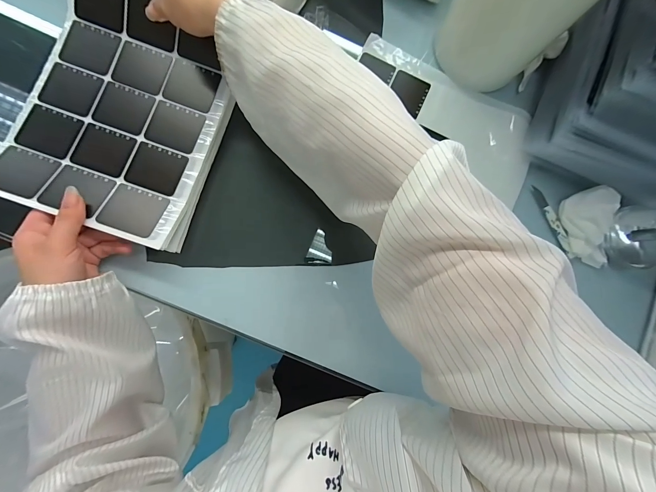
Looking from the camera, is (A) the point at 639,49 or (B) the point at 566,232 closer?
(A) the point at 639,49

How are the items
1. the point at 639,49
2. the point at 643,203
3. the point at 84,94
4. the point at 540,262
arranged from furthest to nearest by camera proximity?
the point at 643,203 → the point at 84,94 → the point at 639,49 → the point at 540,262

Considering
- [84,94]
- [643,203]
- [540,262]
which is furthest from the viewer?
[643,203]

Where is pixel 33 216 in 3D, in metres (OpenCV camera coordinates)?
(-0.293, -0.029, 0.280)

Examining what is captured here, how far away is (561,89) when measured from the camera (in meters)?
0.343

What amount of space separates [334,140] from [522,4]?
0.290 meters

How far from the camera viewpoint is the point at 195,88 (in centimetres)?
32.5

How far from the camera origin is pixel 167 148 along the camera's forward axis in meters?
0.316

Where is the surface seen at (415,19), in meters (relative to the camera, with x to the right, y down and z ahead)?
(0.127, -0.330, 0.411)

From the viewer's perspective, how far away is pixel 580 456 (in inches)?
4.72

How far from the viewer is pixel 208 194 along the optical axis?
1.222 ft

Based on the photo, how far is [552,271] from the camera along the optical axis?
0.149m

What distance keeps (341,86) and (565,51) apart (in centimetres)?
37.3

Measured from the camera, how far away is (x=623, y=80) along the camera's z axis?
0.864 ft

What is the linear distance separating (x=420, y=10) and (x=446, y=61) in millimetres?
96

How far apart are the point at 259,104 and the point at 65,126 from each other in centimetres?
22.9

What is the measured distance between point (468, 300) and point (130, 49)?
0.429 metres

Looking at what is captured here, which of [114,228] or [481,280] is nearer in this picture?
[481,280]

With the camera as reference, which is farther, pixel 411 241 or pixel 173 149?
pixel 173 149

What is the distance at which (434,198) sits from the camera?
168 millimetres

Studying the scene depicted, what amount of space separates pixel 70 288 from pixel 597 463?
37.7 centimetres

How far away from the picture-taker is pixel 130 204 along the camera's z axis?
301 mm

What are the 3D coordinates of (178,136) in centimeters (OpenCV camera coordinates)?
(-16.9, -12.3, 31.8)
